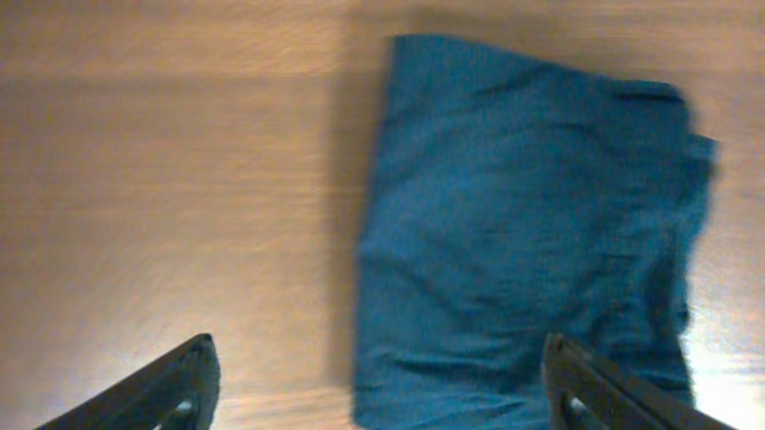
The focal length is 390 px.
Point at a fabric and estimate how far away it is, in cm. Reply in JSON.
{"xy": [543, 166], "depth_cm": 24.9}
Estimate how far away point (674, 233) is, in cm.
26.7
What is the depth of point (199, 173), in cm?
27.7
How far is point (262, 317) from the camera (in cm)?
29.3
